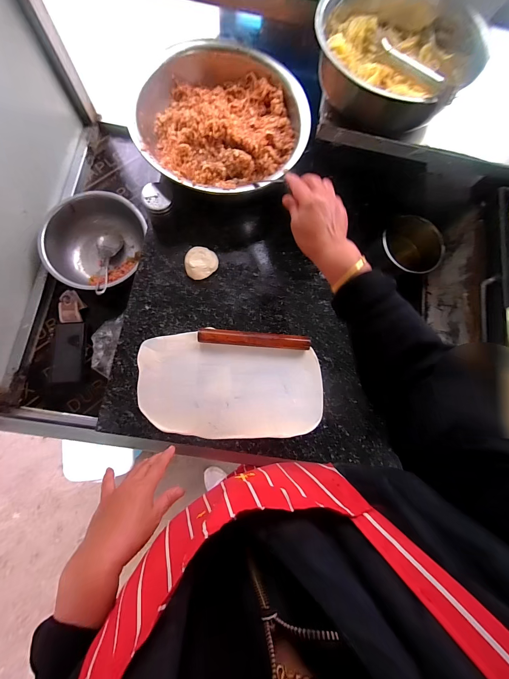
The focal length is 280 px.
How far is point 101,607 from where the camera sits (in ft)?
0.895

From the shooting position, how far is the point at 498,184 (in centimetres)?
49.4

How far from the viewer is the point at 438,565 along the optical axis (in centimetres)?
16.9

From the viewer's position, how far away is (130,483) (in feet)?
1.241

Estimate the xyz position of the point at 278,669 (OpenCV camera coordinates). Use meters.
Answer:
(0.013, 0.181, 0.151)

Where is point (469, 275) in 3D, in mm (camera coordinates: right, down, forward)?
(406, -121, 520)

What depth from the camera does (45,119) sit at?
2.262 feet

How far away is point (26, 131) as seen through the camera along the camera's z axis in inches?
25.52

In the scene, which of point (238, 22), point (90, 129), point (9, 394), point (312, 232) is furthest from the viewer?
point (90, 129)

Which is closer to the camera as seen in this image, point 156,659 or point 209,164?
point 156,659

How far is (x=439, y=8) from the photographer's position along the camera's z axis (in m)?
0.435

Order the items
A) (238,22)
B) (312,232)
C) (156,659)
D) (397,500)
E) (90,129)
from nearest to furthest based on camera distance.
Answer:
(156,659)
(397,500)
(312,232)
(238,22)
(90,129)

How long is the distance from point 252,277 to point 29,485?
1366 millimetres

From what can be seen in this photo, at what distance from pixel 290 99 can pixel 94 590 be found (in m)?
0.873

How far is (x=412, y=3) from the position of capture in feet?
1.319

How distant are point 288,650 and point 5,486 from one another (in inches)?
62.23

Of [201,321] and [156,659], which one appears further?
[201,321]

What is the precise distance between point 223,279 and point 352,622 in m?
0.557

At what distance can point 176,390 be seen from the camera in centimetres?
55.8

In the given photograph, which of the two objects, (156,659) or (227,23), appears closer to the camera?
(156,659)

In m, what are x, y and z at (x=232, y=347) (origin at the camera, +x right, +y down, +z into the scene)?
(-0.047, 0.016, 0.584)

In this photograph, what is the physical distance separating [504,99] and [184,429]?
109.9 centimetres

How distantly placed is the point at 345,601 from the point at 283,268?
570 millimetres
